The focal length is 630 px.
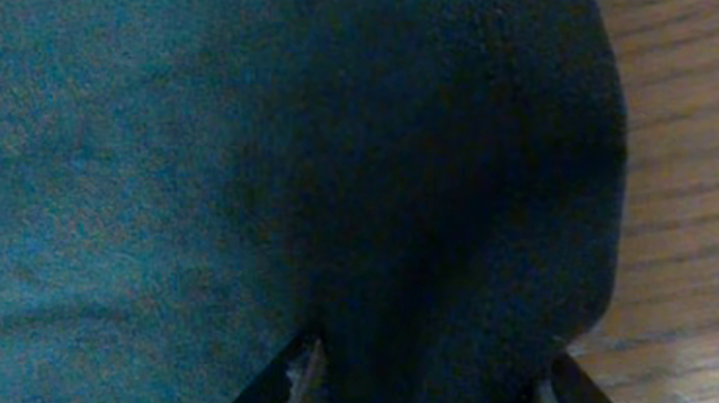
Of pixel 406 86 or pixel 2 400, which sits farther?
pixel 2 400

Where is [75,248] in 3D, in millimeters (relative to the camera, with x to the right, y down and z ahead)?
(-43, 7, 101)

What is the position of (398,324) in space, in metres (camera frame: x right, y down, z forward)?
(0.006, 0.018, 0.095)

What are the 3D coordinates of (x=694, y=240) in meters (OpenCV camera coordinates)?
(0.049, 0.006, 0.089)

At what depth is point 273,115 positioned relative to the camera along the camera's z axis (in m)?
0.09

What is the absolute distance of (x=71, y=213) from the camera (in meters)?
0.10

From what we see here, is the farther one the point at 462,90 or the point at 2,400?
the point at 2,400

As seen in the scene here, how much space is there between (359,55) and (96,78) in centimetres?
4.0

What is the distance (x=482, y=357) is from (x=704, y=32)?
56 millimetres

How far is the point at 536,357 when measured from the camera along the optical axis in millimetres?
85

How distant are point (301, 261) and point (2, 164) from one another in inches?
1.90

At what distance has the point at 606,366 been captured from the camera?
0.313 feet

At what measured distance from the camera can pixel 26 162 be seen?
0.330 ft

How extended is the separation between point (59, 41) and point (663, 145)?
0.296 ft

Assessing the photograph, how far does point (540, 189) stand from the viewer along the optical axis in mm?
88

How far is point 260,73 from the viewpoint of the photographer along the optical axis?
0.302ft

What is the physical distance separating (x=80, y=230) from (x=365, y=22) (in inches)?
2.11

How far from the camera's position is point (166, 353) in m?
0.10

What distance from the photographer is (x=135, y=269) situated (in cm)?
10.0
